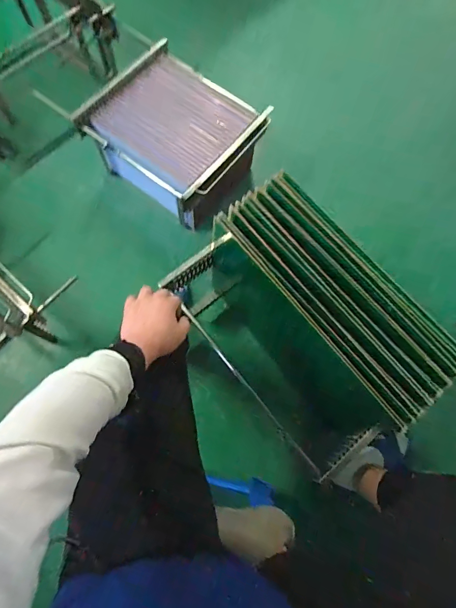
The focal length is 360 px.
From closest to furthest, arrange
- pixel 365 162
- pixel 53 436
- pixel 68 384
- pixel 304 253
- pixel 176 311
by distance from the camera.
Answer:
pixel 53 436 < pixel 68 384 < pixel 176 311 < pixel 304 253 < pixel 365 162

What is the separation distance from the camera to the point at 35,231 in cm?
125.2

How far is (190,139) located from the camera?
1133mm

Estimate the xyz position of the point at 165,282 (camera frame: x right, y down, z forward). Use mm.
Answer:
(-155, -53, 887)

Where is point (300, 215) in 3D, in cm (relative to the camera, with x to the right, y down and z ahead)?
(16.0, -19.5, 79.4)

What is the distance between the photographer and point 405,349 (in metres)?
0.716

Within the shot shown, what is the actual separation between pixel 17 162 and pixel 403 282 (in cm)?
178.1

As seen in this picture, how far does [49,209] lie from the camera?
4.211ft

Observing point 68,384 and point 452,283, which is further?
point 452,283

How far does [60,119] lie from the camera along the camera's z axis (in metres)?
1.332

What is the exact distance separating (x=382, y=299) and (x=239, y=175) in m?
0.720

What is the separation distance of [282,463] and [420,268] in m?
1.317

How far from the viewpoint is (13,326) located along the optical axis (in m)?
0.852

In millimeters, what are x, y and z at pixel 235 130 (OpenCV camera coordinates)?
(24, -536, 1108)

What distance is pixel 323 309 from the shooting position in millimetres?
776

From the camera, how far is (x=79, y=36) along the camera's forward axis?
1.213m

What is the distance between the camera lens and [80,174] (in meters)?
1.311

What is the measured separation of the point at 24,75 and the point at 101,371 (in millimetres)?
1257

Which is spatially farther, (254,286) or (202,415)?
(254,286)

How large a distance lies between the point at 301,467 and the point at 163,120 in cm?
105.9

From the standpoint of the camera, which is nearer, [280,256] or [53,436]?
[53,436]

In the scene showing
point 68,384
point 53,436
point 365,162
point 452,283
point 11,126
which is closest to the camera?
point 53,436

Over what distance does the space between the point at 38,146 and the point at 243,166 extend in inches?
30.47
